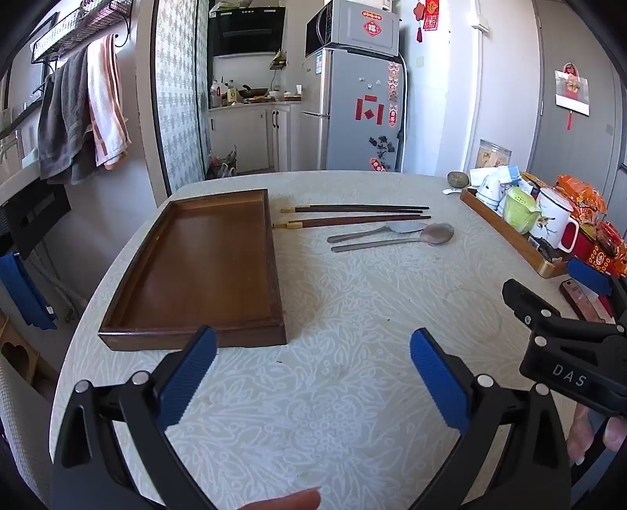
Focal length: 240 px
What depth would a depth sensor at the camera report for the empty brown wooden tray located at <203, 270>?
In camera coordinates, the empty brown wooden tray located at <203, 270> has a depth of 9.9 in.
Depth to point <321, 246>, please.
Point <321, 246> is at a depth of 12.1 in.
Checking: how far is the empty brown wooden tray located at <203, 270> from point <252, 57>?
The 3D distance between the empty brown wooden tray located at <203, 270> and point <252, 57> comes to 106.0 in.
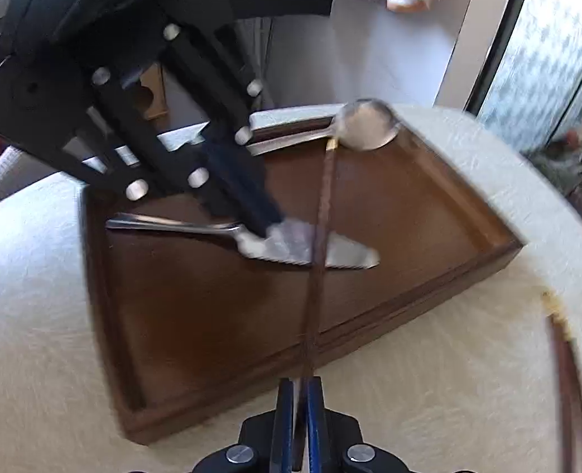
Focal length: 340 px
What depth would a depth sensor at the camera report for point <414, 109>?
In camera coordinates, point <414, 109> has a depth of 15.2 in.
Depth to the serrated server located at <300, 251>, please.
The serrated server located at <300, 251> is at a depth of 8.4 in.
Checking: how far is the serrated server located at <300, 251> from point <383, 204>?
The 3D distance between the serrated server located at <300, 251> and point <383, 204> comes to 3.2 in.
